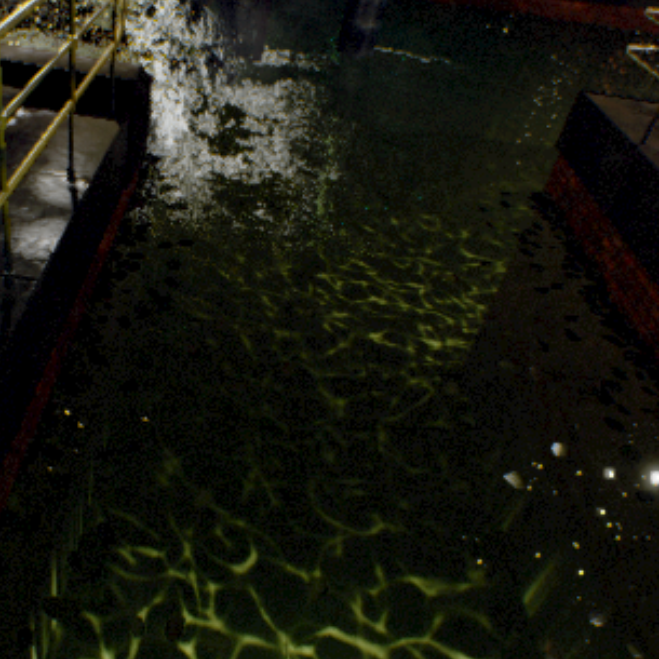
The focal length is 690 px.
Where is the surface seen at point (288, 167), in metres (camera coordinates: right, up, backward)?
(-1.12, 4.04, -17.10)

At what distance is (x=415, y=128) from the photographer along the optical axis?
18.6 meters

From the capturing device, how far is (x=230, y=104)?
37.3ft

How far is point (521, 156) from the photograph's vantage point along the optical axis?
19.1 meters

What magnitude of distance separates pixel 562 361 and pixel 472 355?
2.54 metres

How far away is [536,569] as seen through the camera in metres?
7.80

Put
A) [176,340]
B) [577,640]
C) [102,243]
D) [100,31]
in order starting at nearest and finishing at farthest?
[102,243] < [577,640] < [100,31] < [176,340]

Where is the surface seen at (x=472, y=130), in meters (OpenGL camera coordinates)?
(3.51, 5.21, -18.81)

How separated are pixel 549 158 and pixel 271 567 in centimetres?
1452

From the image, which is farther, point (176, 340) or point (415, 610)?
point (176, 340)

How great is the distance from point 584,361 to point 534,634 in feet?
9.24

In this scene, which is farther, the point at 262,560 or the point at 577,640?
the point at 262,560

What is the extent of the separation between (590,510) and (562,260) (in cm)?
277

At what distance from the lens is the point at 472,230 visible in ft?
55.7

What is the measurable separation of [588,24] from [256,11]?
32.7 ft

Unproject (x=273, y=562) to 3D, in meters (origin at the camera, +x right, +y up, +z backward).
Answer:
(-0.74, -2.79, -8.41)

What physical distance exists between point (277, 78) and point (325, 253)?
574 centimetres

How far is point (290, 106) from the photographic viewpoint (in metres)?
18.0

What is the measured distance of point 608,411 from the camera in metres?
7.01

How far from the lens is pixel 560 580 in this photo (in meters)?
7.34

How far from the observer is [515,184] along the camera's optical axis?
60.7 ft

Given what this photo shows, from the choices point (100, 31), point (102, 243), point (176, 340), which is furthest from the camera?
point (176, 340)
